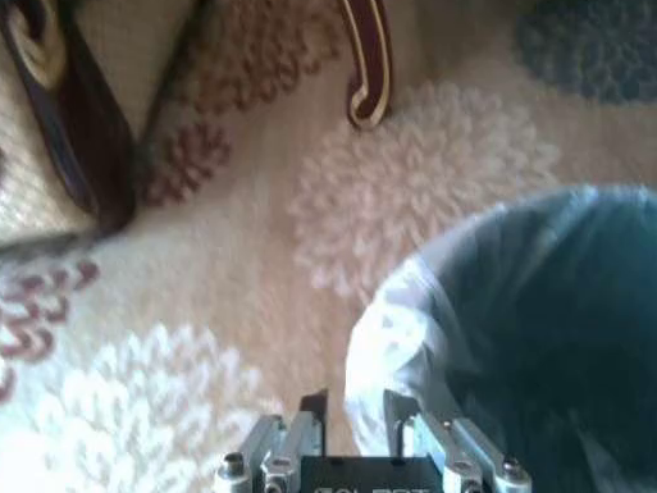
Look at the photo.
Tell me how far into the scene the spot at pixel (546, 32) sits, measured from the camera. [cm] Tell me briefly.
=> Roughly 84.6 cm from the viewpoint.
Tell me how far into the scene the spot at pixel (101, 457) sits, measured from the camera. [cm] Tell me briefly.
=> Roughly 54.5 cm from the viewpoint.
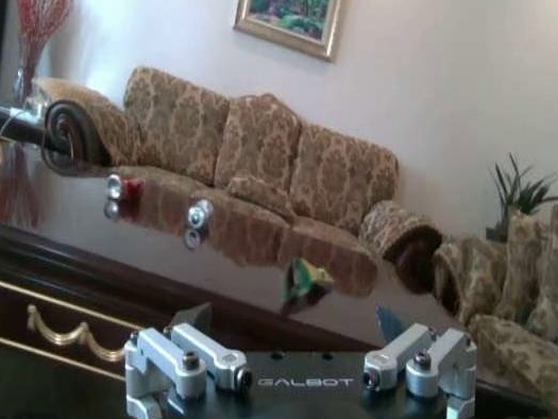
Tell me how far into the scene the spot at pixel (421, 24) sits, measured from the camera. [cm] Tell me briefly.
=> Roughly 270.0 cm from the viewpoint.
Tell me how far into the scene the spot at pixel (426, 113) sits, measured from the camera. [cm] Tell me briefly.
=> Roughly 276.9 cm from the viewpoint.
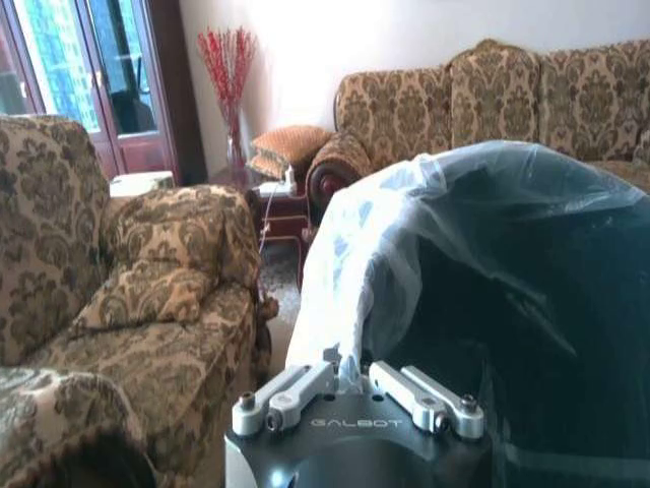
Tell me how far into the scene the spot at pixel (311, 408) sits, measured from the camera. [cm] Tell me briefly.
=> Roughly 13.4 cm from the viewpoint.
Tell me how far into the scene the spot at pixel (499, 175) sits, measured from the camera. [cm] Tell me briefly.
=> Roughly 19.8 cm from the viewpoint.
